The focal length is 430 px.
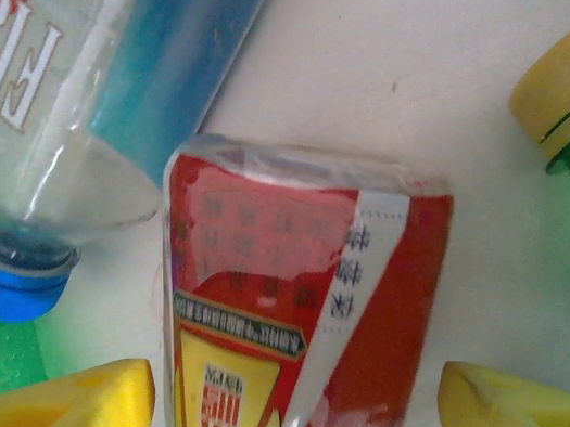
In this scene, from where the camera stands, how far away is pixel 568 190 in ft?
0.336

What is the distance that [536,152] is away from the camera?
4.09 inches

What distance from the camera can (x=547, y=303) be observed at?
0.350 ft

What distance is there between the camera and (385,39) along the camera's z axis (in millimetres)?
114

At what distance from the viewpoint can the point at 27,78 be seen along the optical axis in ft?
0.301

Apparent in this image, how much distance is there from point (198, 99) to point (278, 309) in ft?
0.237

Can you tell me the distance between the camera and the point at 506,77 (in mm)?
104

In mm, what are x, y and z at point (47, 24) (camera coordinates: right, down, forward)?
(-48, -39, 88)

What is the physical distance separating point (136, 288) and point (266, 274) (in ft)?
0.341

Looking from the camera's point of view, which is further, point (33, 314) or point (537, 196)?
point (33, 314)

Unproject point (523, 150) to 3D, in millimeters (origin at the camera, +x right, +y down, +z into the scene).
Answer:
(59, -16, 105)

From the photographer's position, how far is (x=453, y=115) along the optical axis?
11.0 centimetres

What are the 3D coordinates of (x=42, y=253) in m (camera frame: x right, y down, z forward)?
(-0.073, 0.012, 0.128)

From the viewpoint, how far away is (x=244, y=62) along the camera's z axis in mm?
129

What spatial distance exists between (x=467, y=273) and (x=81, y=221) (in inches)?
4.05

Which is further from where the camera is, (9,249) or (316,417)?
(9,249)

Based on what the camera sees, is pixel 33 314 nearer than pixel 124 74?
No

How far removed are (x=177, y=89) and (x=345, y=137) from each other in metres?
0.047

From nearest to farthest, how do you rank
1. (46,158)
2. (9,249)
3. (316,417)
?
(316,417), (46,158), (9,249)

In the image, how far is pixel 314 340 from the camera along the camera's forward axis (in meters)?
0.069

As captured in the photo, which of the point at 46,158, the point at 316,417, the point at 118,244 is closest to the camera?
the point at 316,417

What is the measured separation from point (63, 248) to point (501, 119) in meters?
0.130

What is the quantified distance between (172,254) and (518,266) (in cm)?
8.7
